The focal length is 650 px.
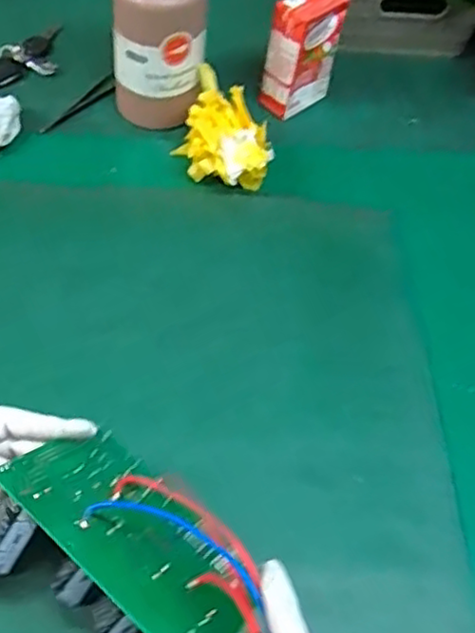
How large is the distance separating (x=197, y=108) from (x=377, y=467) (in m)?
0.388

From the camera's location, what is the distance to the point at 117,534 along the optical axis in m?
0.356

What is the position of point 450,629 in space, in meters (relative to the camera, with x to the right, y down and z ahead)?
(0.145, 0.216, 0.442)

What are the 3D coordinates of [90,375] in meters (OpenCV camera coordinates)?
(-0.125, 0.050, 0.535)

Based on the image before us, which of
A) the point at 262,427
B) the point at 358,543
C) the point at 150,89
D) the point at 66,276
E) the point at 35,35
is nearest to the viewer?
the point at 358,543

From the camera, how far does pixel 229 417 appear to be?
0.526 metres

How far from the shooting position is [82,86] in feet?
2.441

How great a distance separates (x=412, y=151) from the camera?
739mm

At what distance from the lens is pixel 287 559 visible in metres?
0.452

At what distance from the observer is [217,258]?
0.620m

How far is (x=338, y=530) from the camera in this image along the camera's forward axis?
0.468m

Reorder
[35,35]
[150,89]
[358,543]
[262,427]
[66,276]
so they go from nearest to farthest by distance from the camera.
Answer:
[358,543]
[262,427]
[66,276]
[150,89]
[35,35]

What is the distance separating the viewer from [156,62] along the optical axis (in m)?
0.657

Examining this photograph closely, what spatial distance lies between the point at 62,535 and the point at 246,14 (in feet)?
2.787

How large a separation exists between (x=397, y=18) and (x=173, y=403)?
0.530 m

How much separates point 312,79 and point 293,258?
0.224 meters

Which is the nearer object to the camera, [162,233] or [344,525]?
[344,525]

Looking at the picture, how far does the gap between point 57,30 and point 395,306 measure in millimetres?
524

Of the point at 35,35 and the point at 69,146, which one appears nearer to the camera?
the point at 69,146

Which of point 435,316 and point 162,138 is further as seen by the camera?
point 162,138

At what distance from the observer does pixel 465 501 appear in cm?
50.3

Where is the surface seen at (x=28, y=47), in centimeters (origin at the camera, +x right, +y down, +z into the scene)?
(-24.2, -30.3, 76.0)

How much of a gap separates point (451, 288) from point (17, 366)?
386mm
